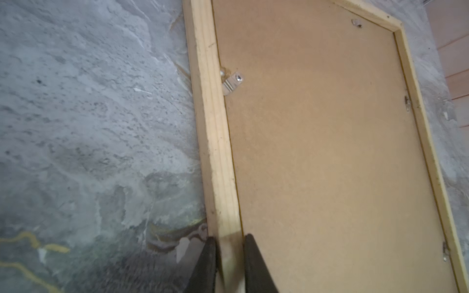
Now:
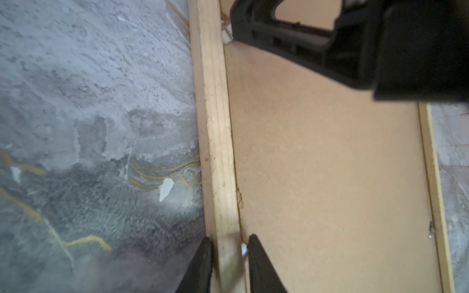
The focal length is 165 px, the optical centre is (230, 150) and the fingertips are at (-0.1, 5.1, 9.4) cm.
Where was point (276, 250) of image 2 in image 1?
out of view
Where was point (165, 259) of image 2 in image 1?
out of view
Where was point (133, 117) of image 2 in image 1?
[150, 182]
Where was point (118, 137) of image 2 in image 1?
[137, 204]
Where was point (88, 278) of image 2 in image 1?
out of view
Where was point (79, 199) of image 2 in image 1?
[101, 272]
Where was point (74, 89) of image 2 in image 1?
[96, 163]
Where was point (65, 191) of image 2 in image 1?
[87, 266]
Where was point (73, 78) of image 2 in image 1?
[95, 153]
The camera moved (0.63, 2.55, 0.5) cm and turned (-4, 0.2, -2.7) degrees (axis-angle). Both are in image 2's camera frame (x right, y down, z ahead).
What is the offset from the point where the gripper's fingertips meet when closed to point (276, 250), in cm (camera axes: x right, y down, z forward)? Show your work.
Same point in image 1: out of view, so can't triangulate
Depth ≈ 11.3 cm
Right of the camera ≈ 3.2 cm
Down from the camera ≈ 6.4 cm
From the fingertips = (right, down, depth) - fingertips = (3.2, 6.4, 11.3) - (-0.1, 5.1, 9.4) = (3.3, 1.3, 1.9) cm
Is that point where the fingertips would close? no
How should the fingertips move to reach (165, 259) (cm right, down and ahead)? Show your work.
Same point in image 1: out of view, so can't triangulate
Depth ≈ 9.4 cm
Right of the camera ≈ -3.7 cm
Down from the camera ≈ 5.8 cm
From the fingertips = (right, down, depth) - fingertips = (-3.7, 5.8, 9.4) - (-0.1, 5.1, 9.4) = (-3.6, 0.7, 0.0) cm
Is that point where the fingertips would close? maybe
